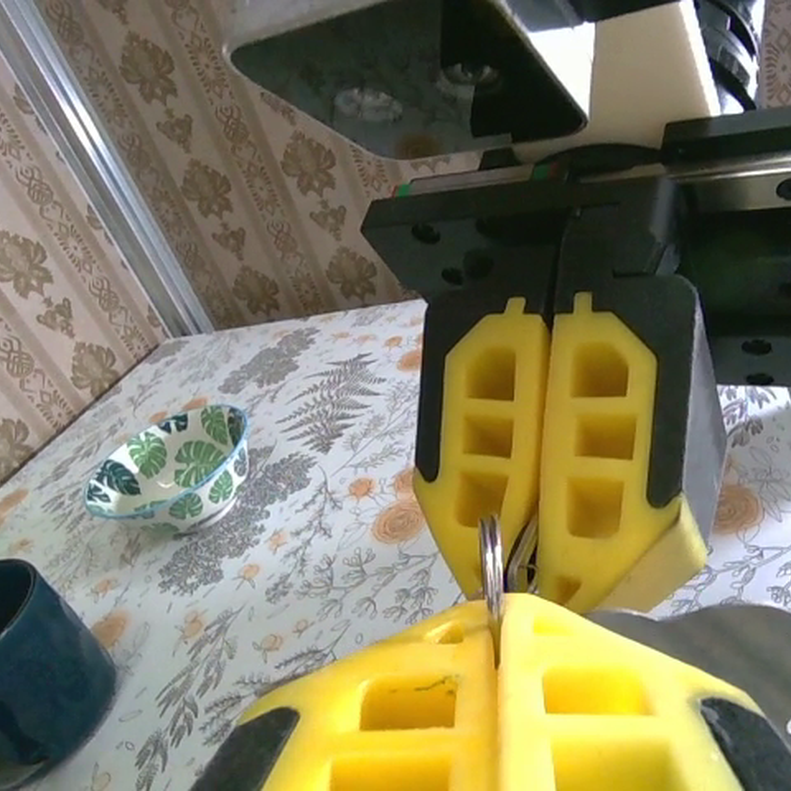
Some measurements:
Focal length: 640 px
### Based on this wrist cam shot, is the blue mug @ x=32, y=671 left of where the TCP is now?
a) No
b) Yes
b

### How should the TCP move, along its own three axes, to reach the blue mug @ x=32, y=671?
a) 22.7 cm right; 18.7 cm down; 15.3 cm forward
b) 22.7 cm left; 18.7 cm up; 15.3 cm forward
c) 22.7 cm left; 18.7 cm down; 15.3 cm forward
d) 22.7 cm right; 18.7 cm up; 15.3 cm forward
c

